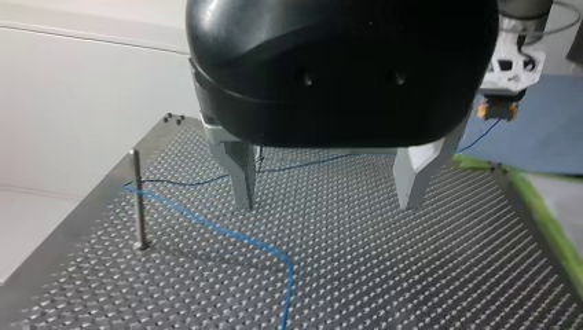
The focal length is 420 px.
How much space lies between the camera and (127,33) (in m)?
1.48

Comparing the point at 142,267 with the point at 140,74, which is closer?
the point at 142,267

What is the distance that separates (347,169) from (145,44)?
3.029 feet

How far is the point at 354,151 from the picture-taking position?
3.152 ft

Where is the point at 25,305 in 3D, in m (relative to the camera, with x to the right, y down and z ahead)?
(-0.317, 0.150, 0.490)

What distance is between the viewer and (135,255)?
0.59 m

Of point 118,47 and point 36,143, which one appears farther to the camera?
point 36,143

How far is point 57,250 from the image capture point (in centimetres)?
57.5

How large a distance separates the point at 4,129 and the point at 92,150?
343 mm

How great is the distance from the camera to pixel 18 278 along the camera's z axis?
1.717ft

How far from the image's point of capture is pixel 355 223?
2.356 ft

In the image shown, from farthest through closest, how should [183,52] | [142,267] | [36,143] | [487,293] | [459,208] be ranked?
[36,143] → [183,52] → [459,208] → [487,293] → [142,267]

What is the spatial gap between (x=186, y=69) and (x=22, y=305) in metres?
1.08

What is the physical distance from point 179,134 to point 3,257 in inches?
38.27

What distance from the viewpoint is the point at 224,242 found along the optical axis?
632mm

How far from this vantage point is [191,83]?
57.47 inches

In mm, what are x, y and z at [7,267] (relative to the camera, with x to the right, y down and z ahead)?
(-967, 299, 1398)
